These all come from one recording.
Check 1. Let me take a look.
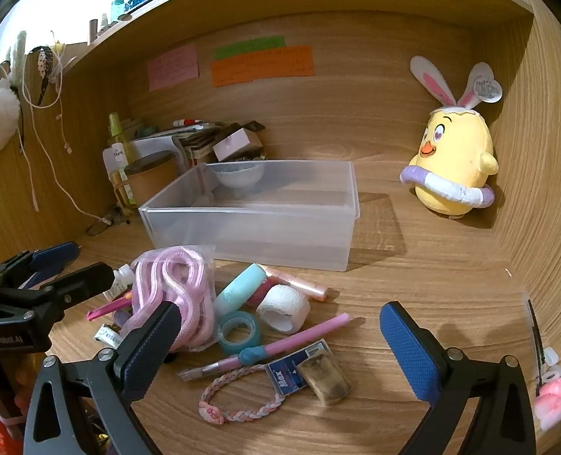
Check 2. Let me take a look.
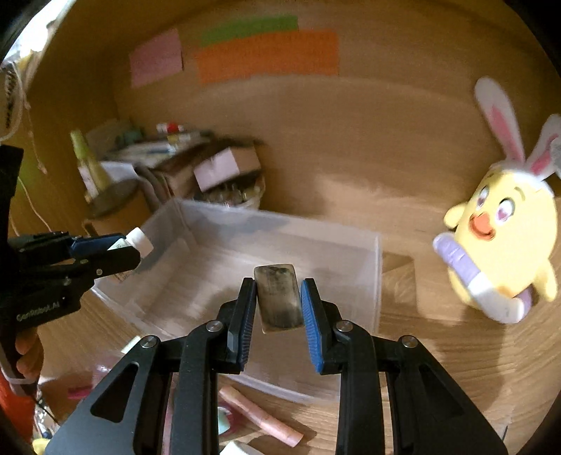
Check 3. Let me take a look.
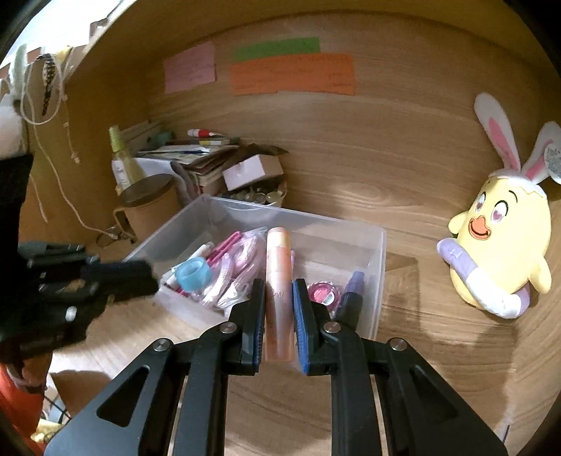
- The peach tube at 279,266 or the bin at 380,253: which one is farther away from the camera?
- the bin
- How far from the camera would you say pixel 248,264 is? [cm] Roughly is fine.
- 24 cm
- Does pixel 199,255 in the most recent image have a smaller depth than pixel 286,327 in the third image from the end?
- no
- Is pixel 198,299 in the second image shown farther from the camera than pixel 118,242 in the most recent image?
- no
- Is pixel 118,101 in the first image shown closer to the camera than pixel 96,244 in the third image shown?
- no
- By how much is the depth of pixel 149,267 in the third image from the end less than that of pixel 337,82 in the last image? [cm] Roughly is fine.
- 3 cm
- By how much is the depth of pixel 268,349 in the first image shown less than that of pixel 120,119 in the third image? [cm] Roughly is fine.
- 18 cm
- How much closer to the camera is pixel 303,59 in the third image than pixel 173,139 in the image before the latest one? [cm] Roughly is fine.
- 5 cm
